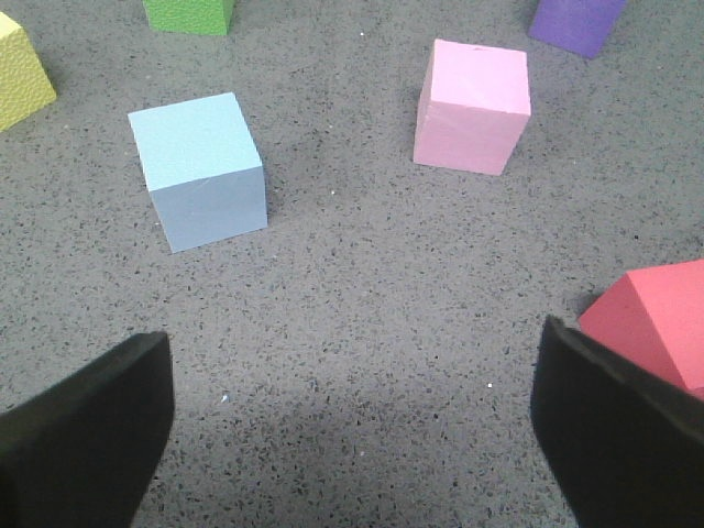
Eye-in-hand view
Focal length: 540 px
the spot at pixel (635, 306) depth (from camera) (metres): 0.267
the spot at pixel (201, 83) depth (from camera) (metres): 0.405
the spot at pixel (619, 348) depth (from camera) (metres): 0.284
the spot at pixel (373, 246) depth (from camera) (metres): 0.339
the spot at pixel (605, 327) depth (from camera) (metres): 0.295
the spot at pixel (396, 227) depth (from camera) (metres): 0.349
